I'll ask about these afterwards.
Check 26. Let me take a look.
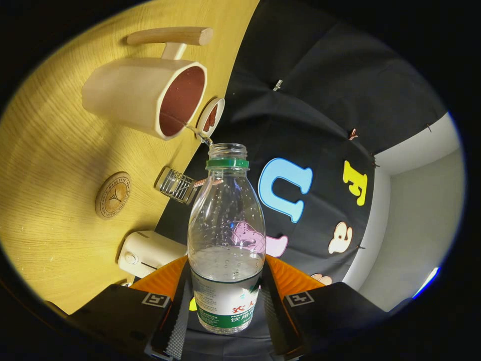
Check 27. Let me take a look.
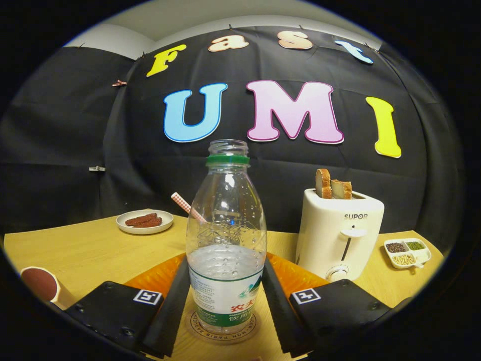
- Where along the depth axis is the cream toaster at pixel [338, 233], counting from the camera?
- About 185 millimetres from the camera.
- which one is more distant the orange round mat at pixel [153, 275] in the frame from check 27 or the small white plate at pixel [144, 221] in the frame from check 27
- That would be the small white plate.
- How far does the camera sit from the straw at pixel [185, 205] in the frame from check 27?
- Around 279 millimetres.
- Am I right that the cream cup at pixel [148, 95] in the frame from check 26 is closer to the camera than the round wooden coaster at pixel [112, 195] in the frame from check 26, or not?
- Yes.
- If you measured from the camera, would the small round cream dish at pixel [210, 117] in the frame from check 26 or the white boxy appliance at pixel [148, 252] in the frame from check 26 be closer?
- The white boxy appliance is the nearer one.
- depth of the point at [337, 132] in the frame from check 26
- Roughly 1106 millimetres.
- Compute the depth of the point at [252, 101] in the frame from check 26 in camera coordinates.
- Roughly 936 millimetres.
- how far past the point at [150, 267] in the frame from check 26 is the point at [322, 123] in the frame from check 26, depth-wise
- Just about 792 millimetres.
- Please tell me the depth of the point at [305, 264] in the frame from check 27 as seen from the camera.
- About 214 millimetres from the camera.
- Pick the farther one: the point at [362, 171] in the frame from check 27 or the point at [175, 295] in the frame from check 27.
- The point at [362, 171] in the frame from check 27 lies farther out.
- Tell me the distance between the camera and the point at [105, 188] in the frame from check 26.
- Maybe 192 millimetres.
